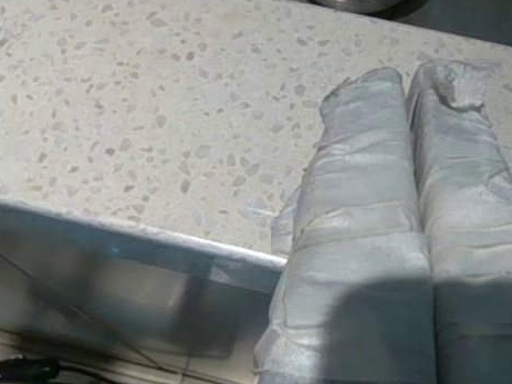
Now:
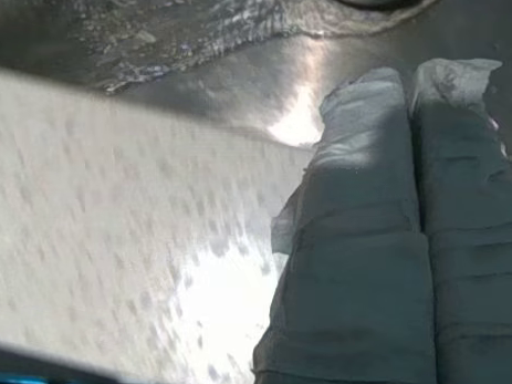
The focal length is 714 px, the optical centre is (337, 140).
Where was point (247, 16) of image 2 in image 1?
hidden
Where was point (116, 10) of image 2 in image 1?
hidden
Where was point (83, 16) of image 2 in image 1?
hidden
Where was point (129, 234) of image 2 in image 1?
[115, 79]
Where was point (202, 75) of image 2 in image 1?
hidden
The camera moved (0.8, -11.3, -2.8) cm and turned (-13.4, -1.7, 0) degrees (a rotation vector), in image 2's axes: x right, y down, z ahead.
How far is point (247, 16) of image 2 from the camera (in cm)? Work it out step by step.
Same point in image 1: hidden, so can't triangulate
Depth by eye ≈ 51.5 cm
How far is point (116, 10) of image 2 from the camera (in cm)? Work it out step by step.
Same point in image 1: hidden, so can't triangulate
Depth by eye ≈ 51.6 cm
